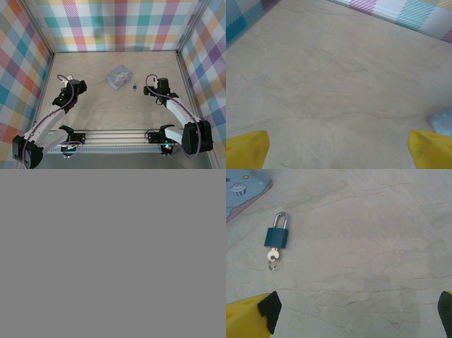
Give the end-effector-frame move to the tin at pixel 242,186, all three parts.
Options: right by 142 millimetres, up by 45 millimetres, forward by 138 millimetres | left by 142 millimetres, down by 45 millimetres, forward by 138 millimetres | left by 142 millimetres, up by 45 millimetres, forward by 138 millimetres | right by 142 millimetres, down by 45 millimetres, forward by 138 millimetres
Answer:
left by 142 millimetres, up by 45 millimetres, forward by 138 millimetres
What distance lies between the padlock at pixel 276,237 and the tips of the gripper?
Options: 266 millimetres | 148 millimetres | 82 millimetres
Answer:
148 millimetres
am i left of the key at pixel 273,255
Options: No | Yes
Answer:
No
